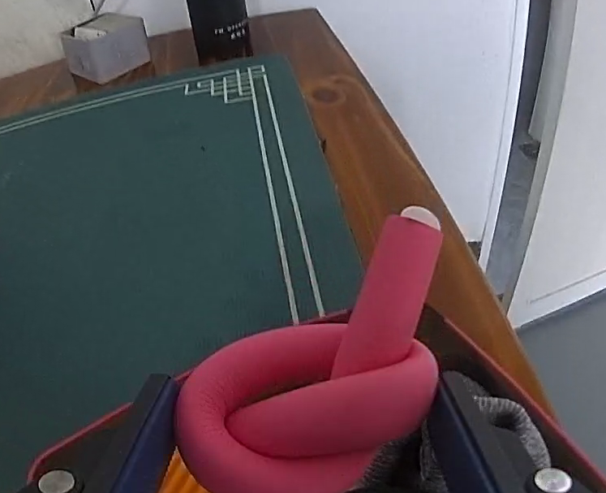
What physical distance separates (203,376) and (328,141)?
1.026 feet

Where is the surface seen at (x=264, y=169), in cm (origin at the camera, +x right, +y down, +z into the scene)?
(-2.9, -5.8, 37.3)

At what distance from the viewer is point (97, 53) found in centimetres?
52.3

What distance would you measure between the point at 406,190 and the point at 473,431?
0.272 m

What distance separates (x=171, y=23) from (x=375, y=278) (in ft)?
2.222

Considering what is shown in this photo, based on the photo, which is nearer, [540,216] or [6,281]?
[6,281]

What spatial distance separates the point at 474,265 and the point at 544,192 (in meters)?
0.657

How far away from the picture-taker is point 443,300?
274 millimetres

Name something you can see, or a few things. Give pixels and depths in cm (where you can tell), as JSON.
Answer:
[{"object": "knotted pink foam tube", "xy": [312, 415], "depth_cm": 10.0}, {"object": "red box", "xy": [85, 435]}]

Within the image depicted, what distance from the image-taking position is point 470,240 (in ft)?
3.489

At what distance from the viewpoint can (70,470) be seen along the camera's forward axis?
0.075 metres

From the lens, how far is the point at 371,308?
11.2 centimetres

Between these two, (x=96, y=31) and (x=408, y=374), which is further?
(x=96, y=31)

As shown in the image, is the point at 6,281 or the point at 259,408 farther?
the point at 6,281

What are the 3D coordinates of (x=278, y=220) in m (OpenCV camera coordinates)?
(-0.016, -0.017, 0.329)

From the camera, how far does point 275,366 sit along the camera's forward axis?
0.116m

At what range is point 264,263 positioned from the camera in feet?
0.991

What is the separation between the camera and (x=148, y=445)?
9.0 cm
